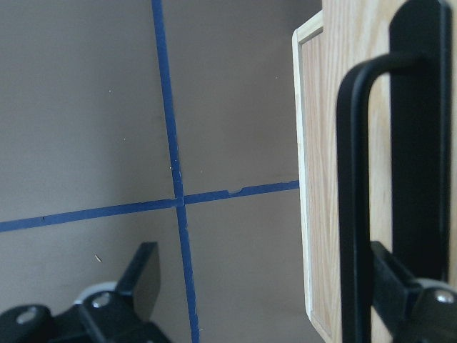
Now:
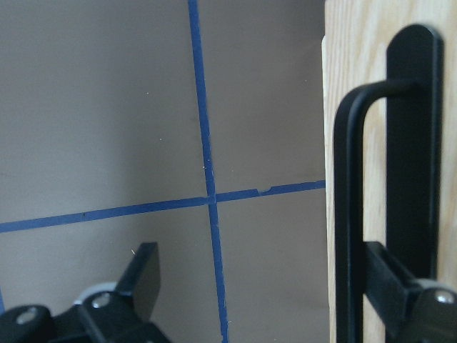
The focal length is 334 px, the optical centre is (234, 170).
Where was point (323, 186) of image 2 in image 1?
[296, 187]
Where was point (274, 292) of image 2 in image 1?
[248, 298]
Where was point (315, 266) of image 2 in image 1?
[290, 271]
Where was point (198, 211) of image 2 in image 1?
[165, 214]
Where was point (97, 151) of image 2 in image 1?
[57, 152]
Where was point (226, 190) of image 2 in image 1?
[195, 191]
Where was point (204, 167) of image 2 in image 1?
[171, 168]
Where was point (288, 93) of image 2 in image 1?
[257, 91]
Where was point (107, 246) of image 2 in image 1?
[69, 251]
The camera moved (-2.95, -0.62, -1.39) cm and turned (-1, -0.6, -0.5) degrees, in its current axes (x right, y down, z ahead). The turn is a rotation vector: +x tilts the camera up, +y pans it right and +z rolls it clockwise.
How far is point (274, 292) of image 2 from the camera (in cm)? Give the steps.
Match in image 1: (248, 298)
Lens distortion: small
Corrected for the turn = (248, 298) rotated by (1, 0.6, 0.5) degrees = (250, 292)
Parallax in x = 250 - 274 = -24 px
Pixels from centre = 250 - 234 = 16 px
Depth = (focal length · move right - pixels from centre · move ahead) / parallax = (334 · (-2.95) - 16 · (-1.39)) / (-24) = (-985.3 - (-22.24)) / (-24) = -963.06 / (-24) = 40.1 cm
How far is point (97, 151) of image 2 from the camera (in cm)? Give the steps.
Match in image 1: (57, 152)
Lens distortion: small
Corrected for the turn = (57, 152) rotated by (1, 0.6, 0.5) degrees = (61, 145)
Parallax in x = 61 - 97 = -36 px
Pixels from centre = 61 - 234 = -173 px
Depth = (focal length · move right - pixels from centre · move ahead) / parallax = (334 · (-2.95) - (-173) · (-1.39)) / (-36) = (-985.3 - 240.47) / (-36) = -1225.77 / (-36) = 34.0 cm
